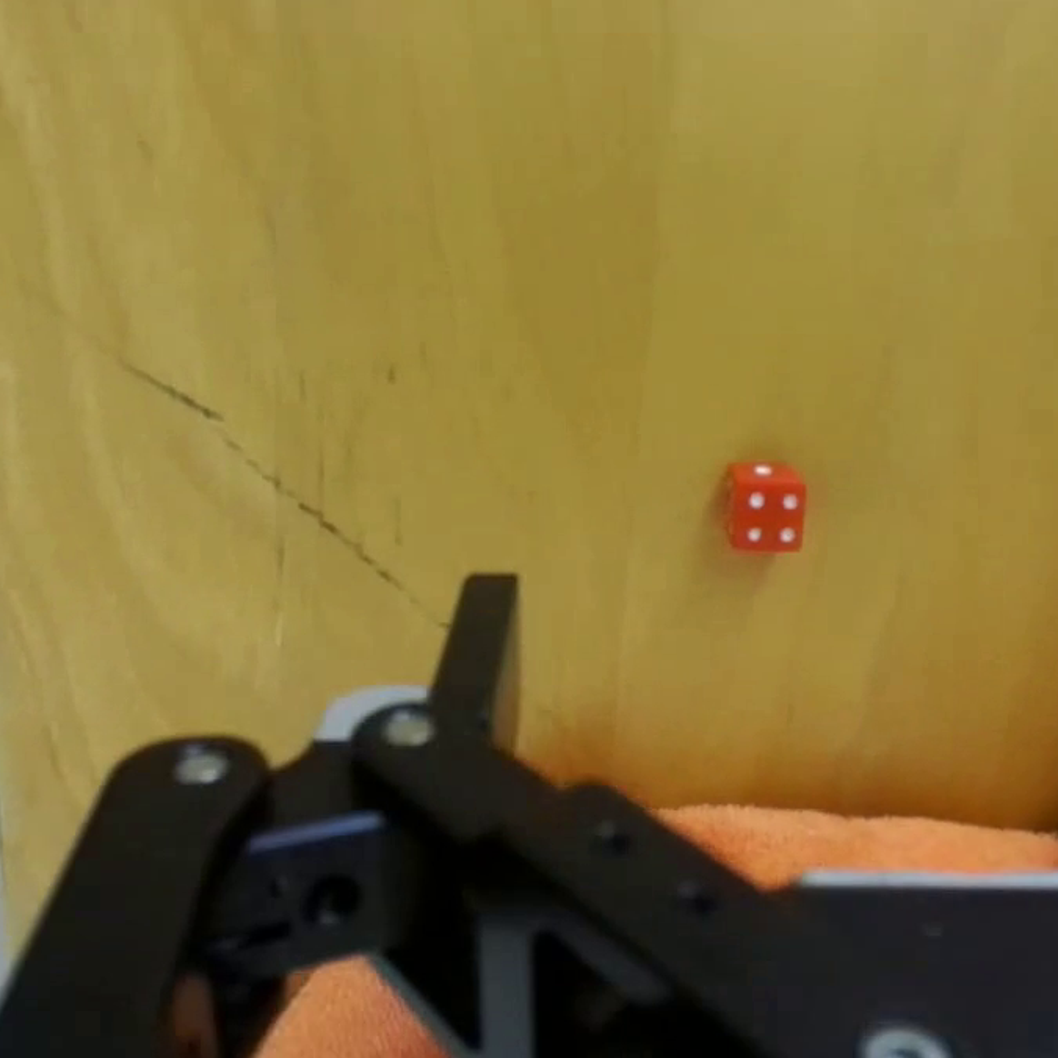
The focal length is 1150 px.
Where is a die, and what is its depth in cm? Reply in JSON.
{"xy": [767, 508], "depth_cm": 25.1}
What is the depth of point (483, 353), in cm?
24.7
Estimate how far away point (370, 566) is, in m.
0.260
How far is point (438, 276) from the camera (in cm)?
24.2
